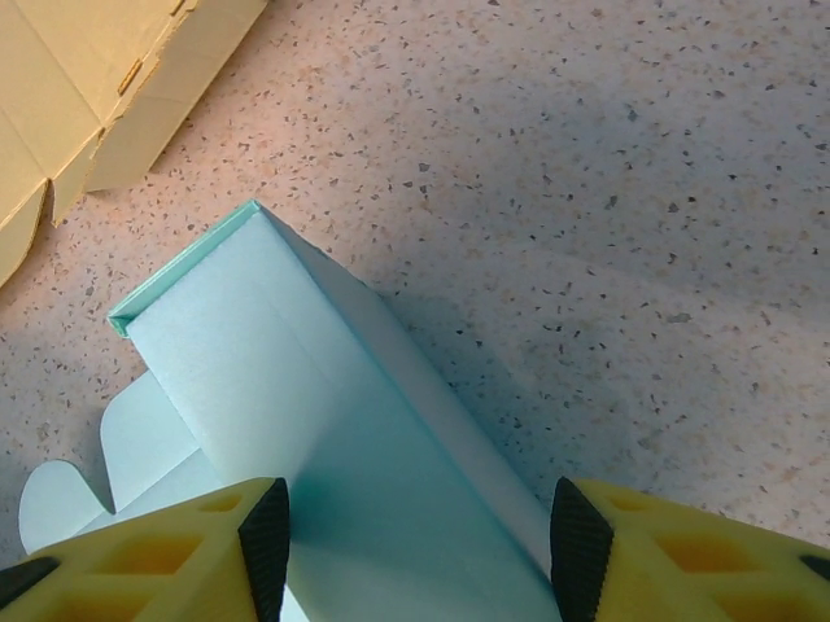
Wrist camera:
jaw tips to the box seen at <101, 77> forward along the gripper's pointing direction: 20.1 centimetres
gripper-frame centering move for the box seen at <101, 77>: left by 15.5 centimetres / up by 6.9 centimetres
